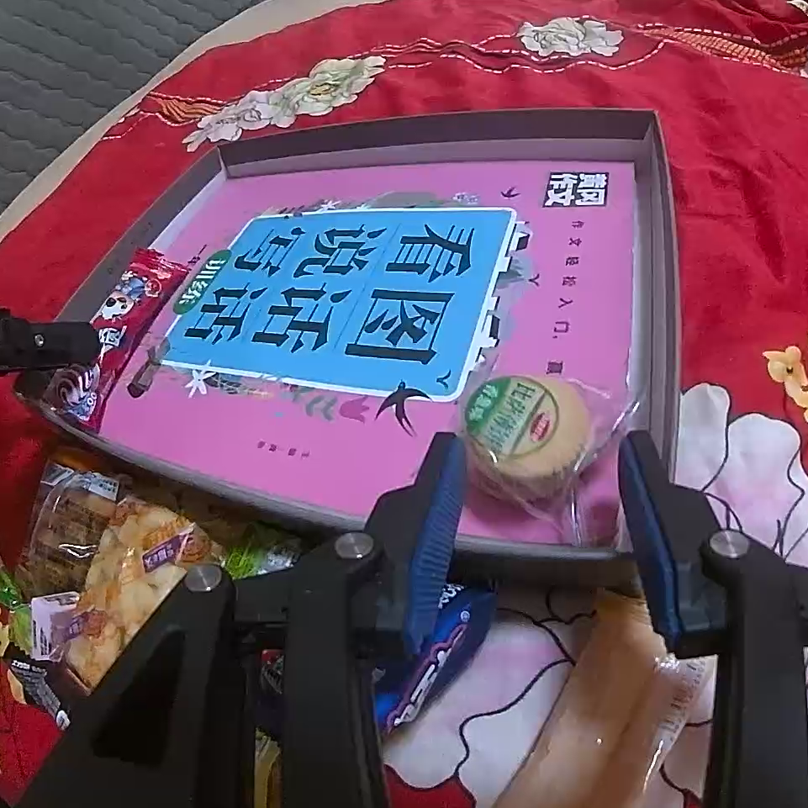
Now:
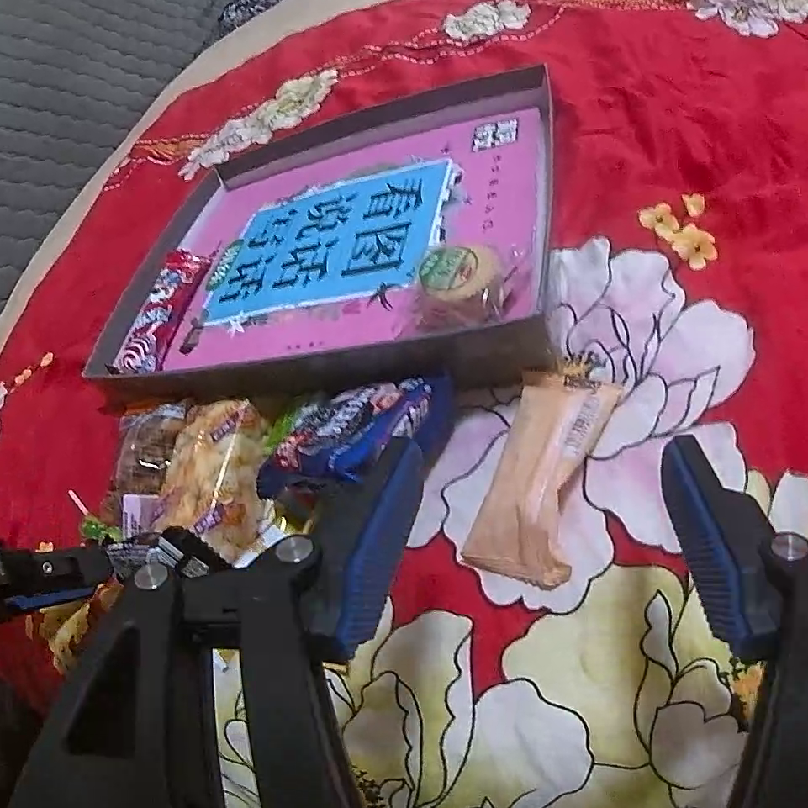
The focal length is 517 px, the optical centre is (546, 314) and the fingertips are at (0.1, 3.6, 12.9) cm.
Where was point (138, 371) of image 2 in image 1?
[72, 410]
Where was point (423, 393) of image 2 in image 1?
[458, 623]
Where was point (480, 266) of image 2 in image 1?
[562, 422]
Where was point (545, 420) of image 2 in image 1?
[631, 682]
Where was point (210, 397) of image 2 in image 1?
[151, 487]
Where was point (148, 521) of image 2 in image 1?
[61, 639]
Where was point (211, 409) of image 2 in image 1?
[148, 512]
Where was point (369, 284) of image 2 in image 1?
[383, 379]
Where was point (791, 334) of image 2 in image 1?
out of view
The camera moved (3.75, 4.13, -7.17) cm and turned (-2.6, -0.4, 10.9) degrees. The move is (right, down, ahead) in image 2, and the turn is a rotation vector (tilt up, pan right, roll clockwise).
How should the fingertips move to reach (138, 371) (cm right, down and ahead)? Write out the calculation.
Match in image 1: (72, 410)
Lens distortion: too large to triangulate
Depth ≈ 23.6 cm
Right of the camera ≈ -24.4 cm
Down from the camera ≈ 3.4 cm
From the fingertips = (right, down, depth) - fingertips = (-24.4, 3.4, 23.6) - (0.1, 3.6, 12.9) = (-24.5, -0.2, 10.7) cm
Between the fingers? no
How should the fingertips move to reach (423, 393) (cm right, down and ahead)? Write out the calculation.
Match in image 1: (458, 623)
Lens distortion: too large to triangulate
Depth ≈ 17.8 cm
Right of the camera ≈ -4.4 cm
Down from the camera ≈ 2.8 cm
From the fingertips = (right, down, depth) - fingertips = (-4.4, 2.8, 17.8) - (0.1, 3.6, 12.9) = (-4.5, -0.8, 4.9) cm
Between the fingers? no
